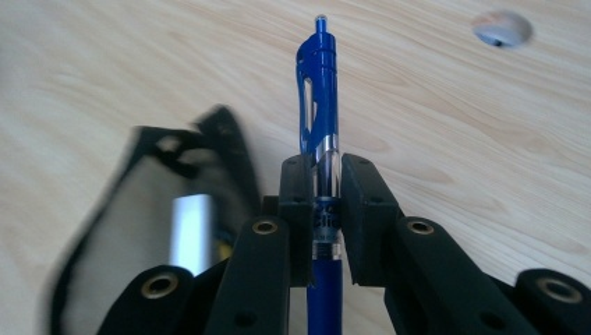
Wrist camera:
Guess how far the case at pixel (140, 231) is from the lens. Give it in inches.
8.8 inches, roughly.

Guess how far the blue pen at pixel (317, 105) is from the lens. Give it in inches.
4.7 inches, roughly.

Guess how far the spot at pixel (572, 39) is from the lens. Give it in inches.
10.4 inches, roughly.

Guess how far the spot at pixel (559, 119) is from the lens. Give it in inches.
9.0 inches, roughly.

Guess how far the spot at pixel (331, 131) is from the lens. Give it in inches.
4.4 inches, roughly.

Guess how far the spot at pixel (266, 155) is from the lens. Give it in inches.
9.5 inches, roughly.

